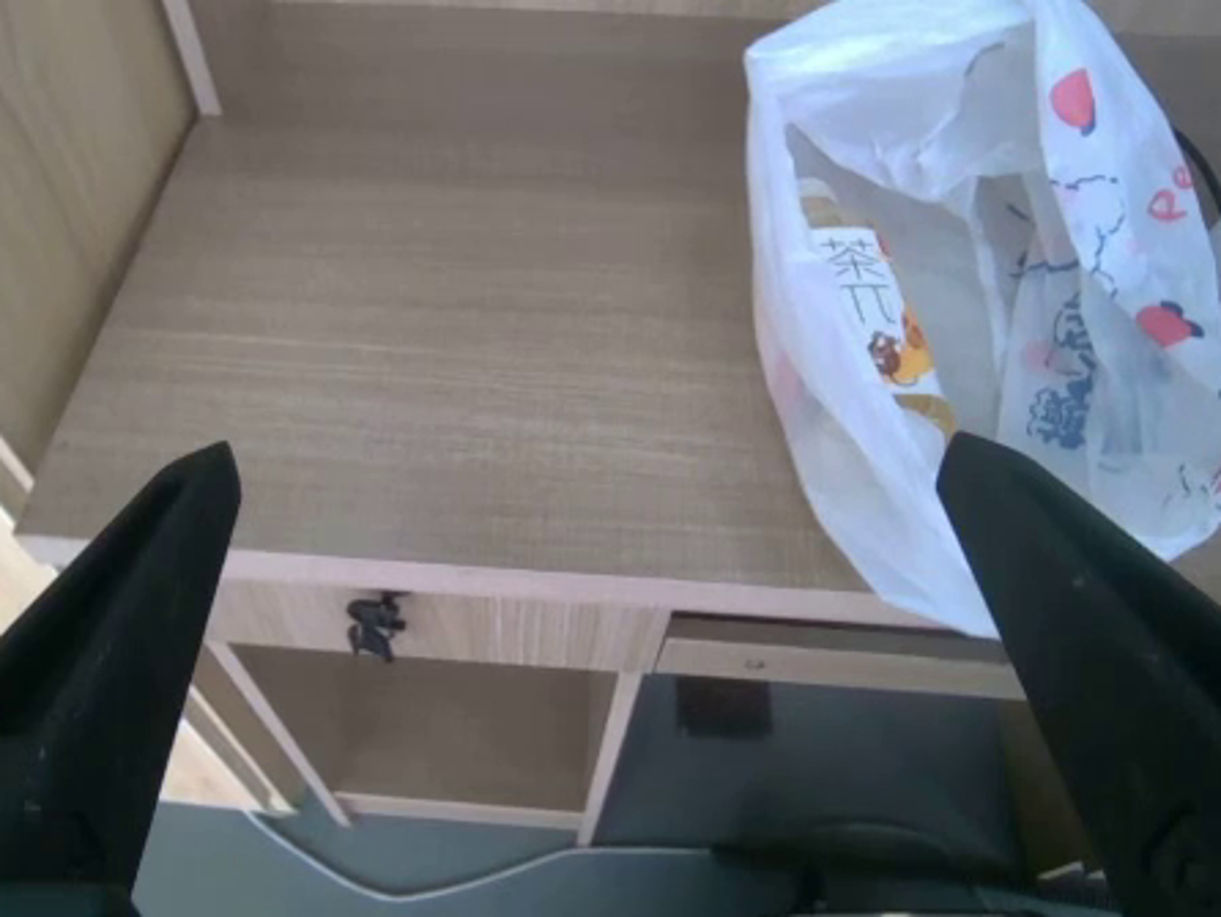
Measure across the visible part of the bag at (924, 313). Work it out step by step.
Actual size: about 22.8 cm
Edges: (761, 368), (1205, 220)
Size in the image = sqrt((1205 - 761)^2 + (368 - 220)^2) = 468 px
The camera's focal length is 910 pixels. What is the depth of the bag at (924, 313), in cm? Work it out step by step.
Depth = focal length * actual size / size in the image = 910 * 22.8 / 468 = 44.3 cm
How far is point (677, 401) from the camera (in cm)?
46.9
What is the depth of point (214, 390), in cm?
46.9
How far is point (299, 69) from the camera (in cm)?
62.5
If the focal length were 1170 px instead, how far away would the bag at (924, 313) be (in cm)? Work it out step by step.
Depth = focal length * actual size / size in the image = 1170 * 22.8 / 468 = 57.0 cm
